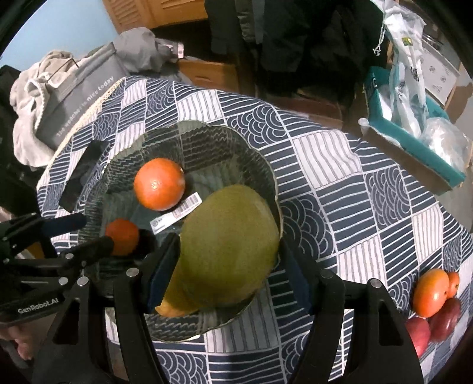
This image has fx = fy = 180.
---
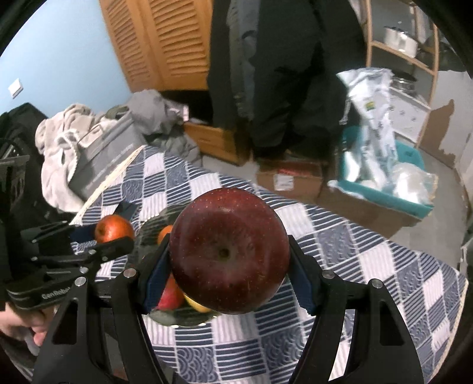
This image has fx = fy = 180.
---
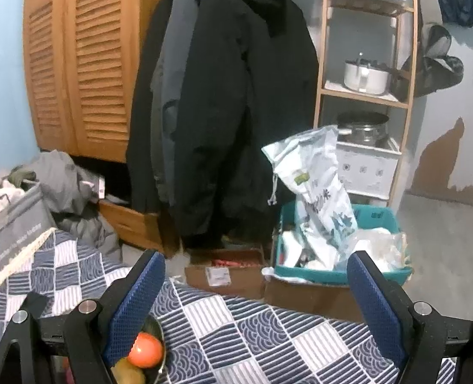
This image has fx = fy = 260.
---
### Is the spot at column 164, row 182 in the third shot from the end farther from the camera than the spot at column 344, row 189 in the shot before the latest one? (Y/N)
N

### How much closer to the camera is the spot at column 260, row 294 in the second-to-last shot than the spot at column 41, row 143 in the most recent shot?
959 mm

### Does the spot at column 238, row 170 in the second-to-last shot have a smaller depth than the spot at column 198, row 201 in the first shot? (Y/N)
N

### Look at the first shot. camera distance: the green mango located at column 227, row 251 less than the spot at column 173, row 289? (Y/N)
Y

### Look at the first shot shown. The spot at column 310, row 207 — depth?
about 177 mm

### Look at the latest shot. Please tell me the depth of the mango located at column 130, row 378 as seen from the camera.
about 297 mm

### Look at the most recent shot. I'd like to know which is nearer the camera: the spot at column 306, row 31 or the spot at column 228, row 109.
the spot at column 228, row 109

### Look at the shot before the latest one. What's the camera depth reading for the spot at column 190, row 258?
about 83 mm

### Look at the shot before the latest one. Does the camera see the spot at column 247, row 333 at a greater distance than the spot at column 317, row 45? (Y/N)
N

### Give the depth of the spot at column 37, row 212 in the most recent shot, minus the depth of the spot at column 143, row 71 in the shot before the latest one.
-152 mm

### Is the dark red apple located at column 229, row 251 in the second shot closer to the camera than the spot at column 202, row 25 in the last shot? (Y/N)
Y

